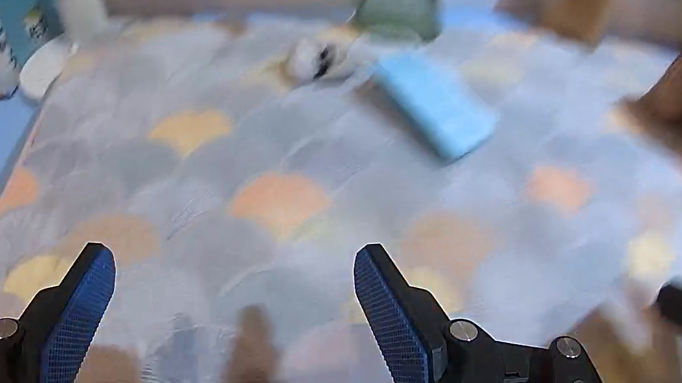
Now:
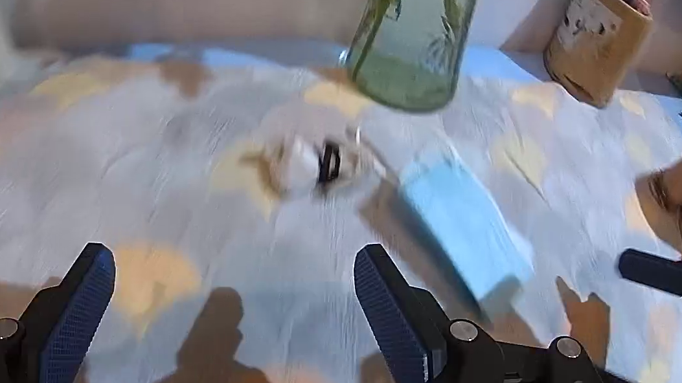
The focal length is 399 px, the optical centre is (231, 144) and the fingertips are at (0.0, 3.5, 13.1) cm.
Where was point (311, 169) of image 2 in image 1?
[313, 56]
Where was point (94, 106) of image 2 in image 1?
[163, 42]
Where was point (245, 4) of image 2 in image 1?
out of view
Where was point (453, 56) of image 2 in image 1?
[431, 1]
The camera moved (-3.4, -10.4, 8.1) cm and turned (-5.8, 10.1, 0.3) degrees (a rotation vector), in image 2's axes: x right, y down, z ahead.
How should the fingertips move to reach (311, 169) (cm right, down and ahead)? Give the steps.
Match in image 1: (313, 56)
Lens distortion: small
Without the rotation = (313, 56) rotated by (5.8, -10.1, -0.3) degrees = (242, 14)
Parallax in y = 14 - 169 = -155 px
Pixels from centre = 14 - 144 = -130 px
Depth = (focal length * move down - pixels from centre * move ahead) / parallax = (399 * (-10.4) - (-130) * 8.1) / (-155) = (-4149.6 - (-1053)) / (-155) = -3096.6 / (-155) = 20.0 cm
Right of the camera = (x - centre x) * depth / focal length = (311 - 231) * 20.0 / 399 = 4.0 cm
Down from the camera = (y - centre y) * depth / focal length = (169 - 144) * 20.0 / 399 = 1.3 cm
From the fingertips = (right, down, depth) - fingertips = (4.0, 1.3, 20.0) - (0.0, 3.5, 13.1) = (4.0, -2.2, 6.9) cm
Would closing now pinch that exact spot? no
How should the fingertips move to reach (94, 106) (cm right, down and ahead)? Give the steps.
Match in image 1: (163, 42)
Lens distortion: small
Without the rotation = (163, 42) rotated by (5.8, -10.1, -0.3) degrees = (83, -8)
Parallax in y = -8 - 106 = -114 px
Pixels from centre = -8 - 144 = -152 px
Depth = (focal length * move down - pixels from centre * move ahead) / parallax = (399 * (-10.4) - (-152) * 8.1) / (-114) = (-4149.6 - (-1231.2)) / (-114) = -2918.4 / (-114) = 25.6 cm
Right of the camera ~ -9.2 cm
Down from the camera ~ -2.5 cm
From the fingertips = (right, down, depth) - fingertips = (-9.2, -2.5, 25.6) - (0.0, 3.5, 13.1) = (-9.2, -6.0, 12.5) cm
Would closing now pinch that exact spot? no
